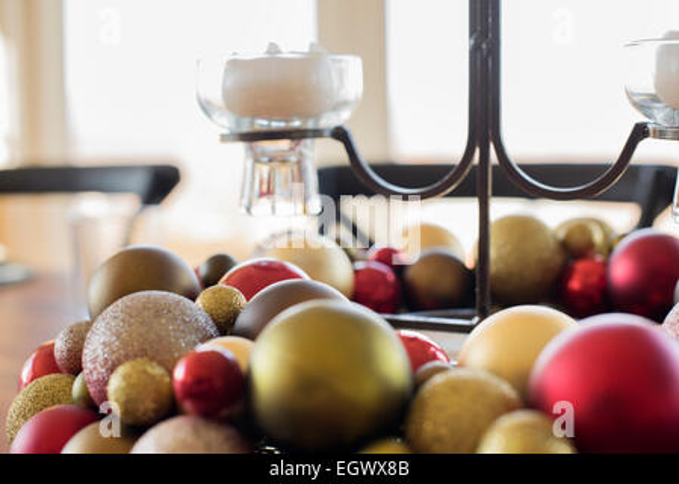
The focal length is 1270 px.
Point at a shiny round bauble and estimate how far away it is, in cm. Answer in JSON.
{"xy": [327, 375], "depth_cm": 55.4}
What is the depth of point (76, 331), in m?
0.71
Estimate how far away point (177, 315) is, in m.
0.64
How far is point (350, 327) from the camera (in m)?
0.57
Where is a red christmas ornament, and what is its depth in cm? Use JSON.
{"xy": [260, 276], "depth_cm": 77.1}
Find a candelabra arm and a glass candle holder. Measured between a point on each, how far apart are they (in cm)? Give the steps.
Candelabra arm: at (573, 189), depth ≈ 85.5 cm
Glass candle holder: at (280, 109), depth ≈ 81.9 cm
Gap across the image ≈ 20.3 cm
Depth gap = 85.5 - 81.9 = 3.6 cm
Straight-line distance = √(gap across the image² + depth gap²) = √(20.3² + 3.6²) = 20.6 cm
